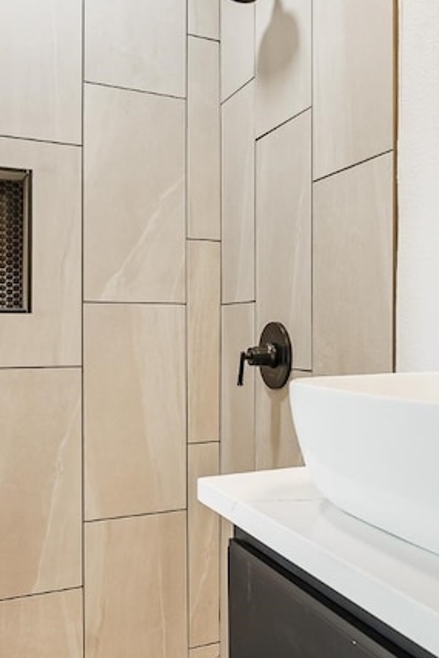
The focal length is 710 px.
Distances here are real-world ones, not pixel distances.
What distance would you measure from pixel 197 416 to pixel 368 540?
4.98ft

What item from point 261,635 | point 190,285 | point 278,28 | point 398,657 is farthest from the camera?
point 190,285

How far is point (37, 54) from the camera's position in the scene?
1979 millimetres

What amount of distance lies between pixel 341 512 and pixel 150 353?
4.54ft

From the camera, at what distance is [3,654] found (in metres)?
1.95

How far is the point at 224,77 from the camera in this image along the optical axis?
2.19 m

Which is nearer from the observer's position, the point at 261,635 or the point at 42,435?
the point at 261,635

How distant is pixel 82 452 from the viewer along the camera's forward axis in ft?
6.70

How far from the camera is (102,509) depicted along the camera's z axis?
2064 mm

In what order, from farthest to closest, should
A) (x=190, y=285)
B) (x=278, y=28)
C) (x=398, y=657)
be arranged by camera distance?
(x=190, y=285), (x=278, y=28), (x=398, y=657)

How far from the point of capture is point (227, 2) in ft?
7.17

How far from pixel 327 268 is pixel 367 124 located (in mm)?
334

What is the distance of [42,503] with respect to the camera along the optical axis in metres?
1.99

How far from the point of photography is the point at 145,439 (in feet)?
6.96

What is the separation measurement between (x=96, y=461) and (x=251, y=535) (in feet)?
4.19

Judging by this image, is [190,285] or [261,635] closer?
[261,635]

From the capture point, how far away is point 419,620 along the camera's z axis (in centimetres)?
52

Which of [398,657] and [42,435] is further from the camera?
[42,435]

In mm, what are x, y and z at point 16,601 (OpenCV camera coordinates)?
(-552, 747, 1962)

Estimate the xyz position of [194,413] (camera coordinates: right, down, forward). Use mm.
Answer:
(-72, 262, 2180)

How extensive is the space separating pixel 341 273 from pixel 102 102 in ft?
3.09

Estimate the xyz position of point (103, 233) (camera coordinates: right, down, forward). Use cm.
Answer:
(-33, -27, 207)

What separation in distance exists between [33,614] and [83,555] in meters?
0.20
